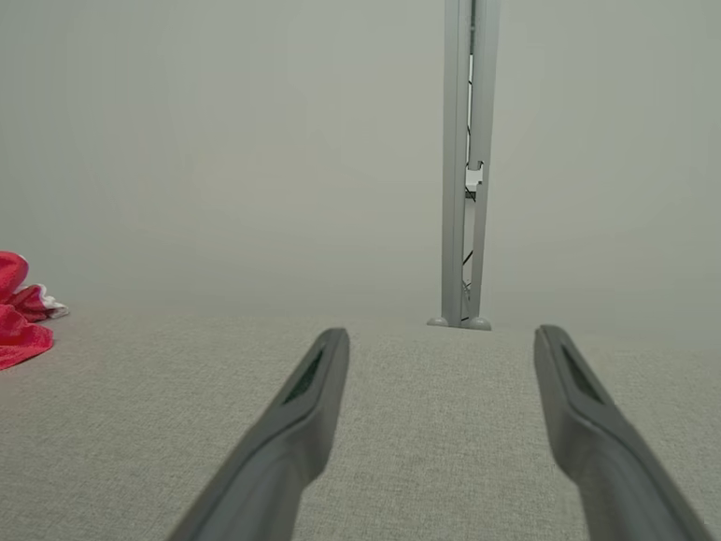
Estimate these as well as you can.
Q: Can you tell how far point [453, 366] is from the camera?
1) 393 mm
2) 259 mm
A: 1
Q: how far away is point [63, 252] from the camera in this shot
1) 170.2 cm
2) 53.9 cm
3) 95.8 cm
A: 3
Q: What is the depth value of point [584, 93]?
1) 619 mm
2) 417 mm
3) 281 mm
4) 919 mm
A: 1
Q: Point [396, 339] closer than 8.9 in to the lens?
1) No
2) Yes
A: 1
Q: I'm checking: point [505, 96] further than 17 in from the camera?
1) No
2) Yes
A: 2
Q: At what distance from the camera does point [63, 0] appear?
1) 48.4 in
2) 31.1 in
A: 2
